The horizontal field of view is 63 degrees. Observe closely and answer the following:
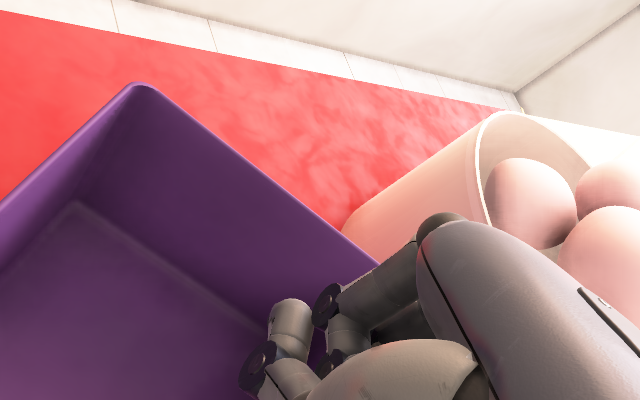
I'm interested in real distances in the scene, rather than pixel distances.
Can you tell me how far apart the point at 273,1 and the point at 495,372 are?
170.5cm

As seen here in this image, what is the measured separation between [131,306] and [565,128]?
870 millimetres

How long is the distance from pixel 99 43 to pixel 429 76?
2.156m

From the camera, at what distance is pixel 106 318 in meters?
0.296

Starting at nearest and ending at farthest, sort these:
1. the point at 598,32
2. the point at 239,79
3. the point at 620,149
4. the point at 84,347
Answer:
the point at 84,347, the point at 239,79, the point at 620,149, the point at 598,32

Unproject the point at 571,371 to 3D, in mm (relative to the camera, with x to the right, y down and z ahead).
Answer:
(39, 27, 81)

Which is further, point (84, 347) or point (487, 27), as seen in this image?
point (487, 27)

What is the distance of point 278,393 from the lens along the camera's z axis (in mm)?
138

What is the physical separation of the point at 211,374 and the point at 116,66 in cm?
23.5

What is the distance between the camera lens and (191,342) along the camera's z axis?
320mm

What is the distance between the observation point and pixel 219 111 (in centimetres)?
43.1

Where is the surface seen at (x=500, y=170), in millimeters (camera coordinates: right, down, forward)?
(121, -20, 349)

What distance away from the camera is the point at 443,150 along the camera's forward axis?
39.8 cm

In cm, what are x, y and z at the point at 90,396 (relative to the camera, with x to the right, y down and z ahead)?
(-12.0, 10.3, 27.2)

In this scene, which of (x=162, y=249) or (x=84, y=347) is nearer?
(x=84, y=347)

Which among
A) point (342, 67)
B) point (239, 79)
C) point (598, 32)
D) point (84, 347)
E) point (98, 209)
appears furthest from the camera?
point (598, 32)

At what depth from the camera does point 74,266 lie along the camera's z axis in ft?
0.980

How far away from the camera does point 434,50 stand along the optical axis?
223.6cm

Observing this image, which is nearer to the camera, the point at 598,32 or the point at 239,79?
the point at 239,79

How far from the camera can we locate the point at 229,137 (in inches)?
16.71

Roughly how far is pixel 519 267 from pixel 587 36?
2.915 m

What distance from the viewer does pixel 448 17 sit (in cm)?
204.5

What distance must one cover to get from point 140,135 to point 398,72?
207.2 cm
